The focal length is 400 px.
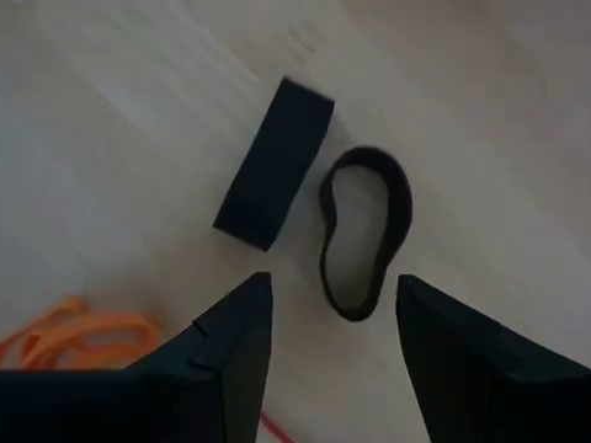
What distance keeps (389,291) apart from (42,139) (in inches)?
5.22

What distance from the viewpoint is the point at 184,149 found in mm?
140

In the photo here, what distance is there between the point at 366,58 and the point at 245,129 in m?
0.054

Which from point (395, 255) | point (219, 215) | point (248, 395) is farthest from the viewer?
point (395, 255)

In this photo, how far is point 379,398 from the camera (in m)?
0.145

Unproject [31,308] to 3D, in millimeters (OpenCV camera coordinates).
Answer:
(-87, 29, 129)

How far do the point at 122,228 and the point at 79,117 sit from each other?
0.134 feet

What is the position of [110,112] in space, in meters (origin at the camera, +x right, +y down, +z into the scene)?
(-0.064, -0.038, 0.137)

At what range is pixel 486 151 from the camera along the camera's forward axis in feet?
0.518

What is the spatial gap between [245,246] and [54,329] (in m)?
0.065

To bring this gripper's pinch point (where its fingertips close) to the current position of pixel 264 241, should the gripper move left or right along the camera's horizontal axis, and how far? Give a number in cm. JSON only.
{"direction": "left", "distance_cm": 1.9}

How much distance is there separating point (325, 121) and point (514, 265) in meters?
0.093

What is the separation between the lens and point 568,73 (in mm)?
166

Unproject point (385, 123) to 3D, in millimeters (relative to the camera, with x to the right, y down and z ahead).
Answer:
(34, -37, 152)

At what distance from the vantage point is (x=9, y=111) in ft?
0.434

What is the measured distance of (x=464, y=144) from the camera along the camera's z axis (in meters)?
0.157

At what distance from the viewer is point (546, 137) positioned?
162mm

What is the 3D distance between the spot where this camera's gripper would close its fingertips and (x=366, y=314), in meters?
0.041

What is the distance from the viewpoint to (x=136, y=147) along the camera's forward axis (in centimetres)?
13.8

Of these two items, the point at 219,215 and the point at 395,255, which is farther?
the point at 395,255

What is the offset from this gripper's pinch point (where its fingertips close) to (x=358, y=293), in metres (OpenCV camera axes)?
(0.014, 0.007, 0.037)

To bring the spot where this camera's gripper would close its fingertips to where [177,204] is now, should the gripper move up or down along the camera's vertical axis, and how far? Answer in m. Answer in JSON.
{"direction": "up", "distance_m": 0.025}

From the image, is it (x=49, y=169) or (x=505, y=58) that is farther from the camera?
(x=505, y=58)

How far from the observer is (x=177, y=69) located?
142 millimetres

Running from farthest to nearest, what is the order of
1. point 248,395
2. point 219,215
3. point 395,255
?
point 395,255 → point 219,215 → point 248,395

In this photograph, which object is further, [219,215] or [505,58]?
[505,58]

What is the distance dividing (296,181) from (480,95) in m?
0.088
